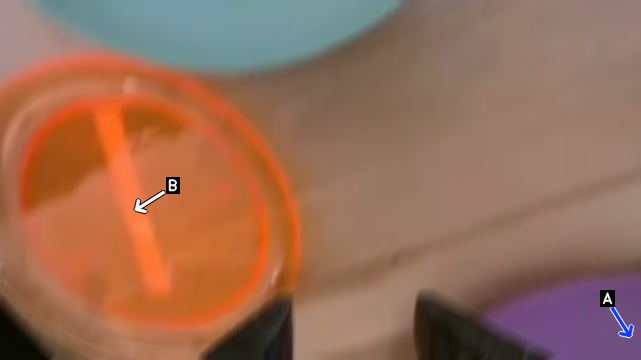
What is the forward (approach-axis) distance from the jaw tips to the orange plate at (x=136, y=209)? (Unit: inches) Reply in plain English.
3.8 in in the pointing direction.
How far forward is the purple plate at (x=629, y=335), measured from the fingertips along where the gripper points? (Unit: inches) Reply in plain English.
The purple plate at (x=629, y=335): 3.8 in.
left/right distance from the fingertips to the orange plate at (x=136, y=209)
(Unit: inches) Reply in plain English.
Around 3.8 in to the left.
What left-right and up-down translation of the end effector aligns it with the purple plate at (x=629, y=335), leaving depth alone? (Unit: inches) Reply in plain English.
Correction is 6.1 in to the right and 2.7 in down.
